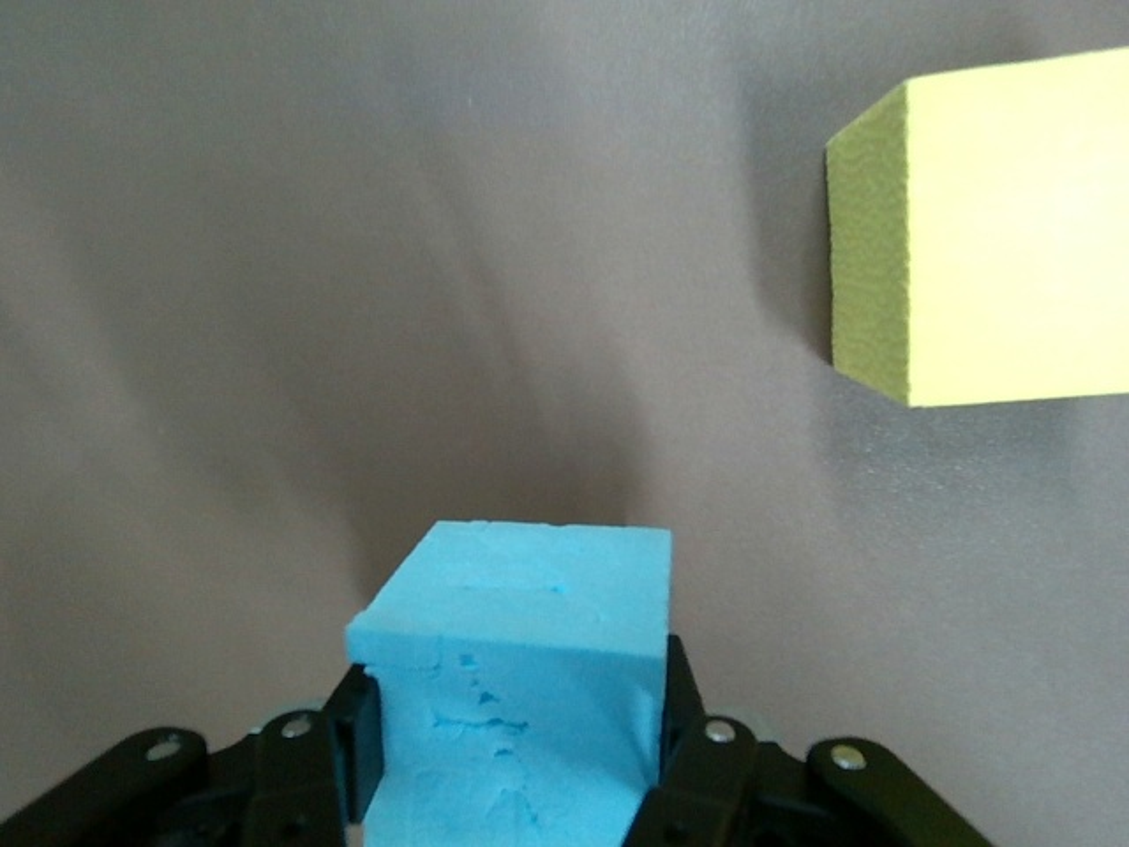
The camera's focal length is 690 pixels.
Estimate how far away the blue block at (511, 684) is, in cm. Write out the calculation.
Actual span ≈ 5.3 cm
Edge pixels: (381, 684), (664, 684)
Span in the image = 664 − 381 = 283 px
Depth = focal length × actual span ÷ span in the image = 690 × 5.3 ÷ 283 = 12.9 cm
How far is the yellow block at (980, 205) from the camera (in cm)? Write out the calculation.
Actual span ≈ 5.9 cm
Edge pixels: (976, 68), (986, 402)
Span in the image = √((986 − 976)² + (402 − 68)²) = 334 px
Depth = focal length × actual span ÷ span in the image = 690 × 5.9 ÷ 334 = 12.2 cm
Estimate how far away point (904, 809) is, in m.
0.095
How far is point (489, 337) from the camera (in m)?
0.197
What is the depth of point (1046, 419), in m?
0.182
